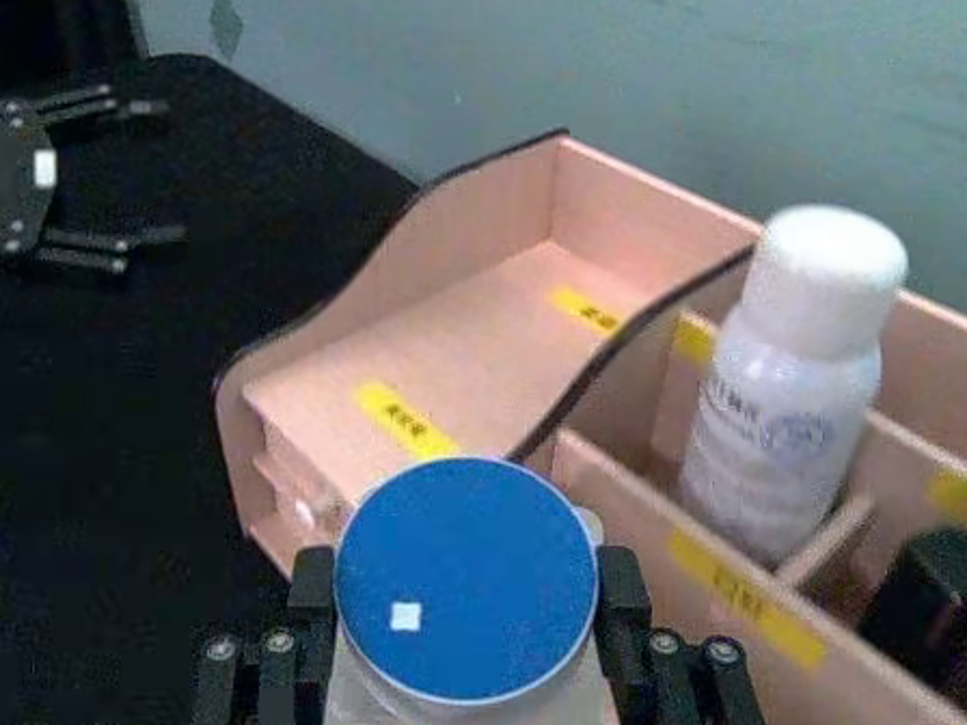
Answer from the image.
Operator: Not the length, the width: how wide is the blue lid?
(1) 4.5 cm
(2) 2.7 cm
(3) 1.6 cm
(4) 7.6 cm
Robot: 1
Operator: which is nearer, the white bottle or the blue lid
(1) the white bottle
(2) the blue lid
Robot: 2
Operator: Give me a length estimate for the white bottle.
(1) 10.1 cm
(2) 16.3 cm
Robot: 1
